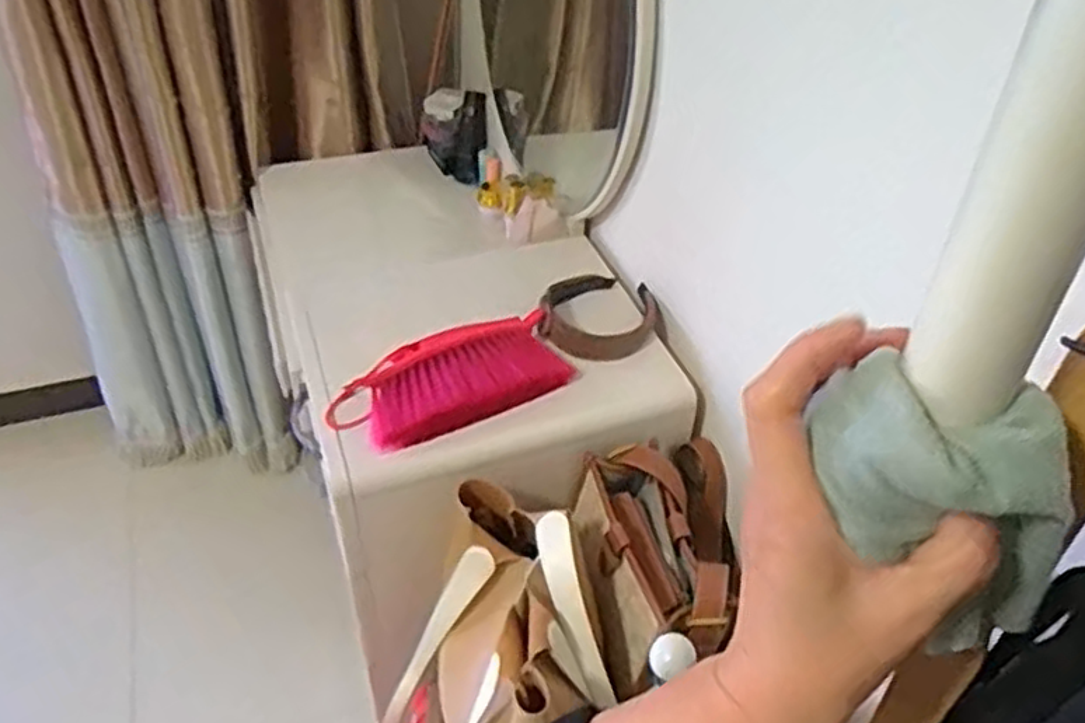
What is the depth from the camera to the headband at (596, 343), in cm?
102.5
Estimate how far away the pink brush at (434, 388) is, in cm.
91.4
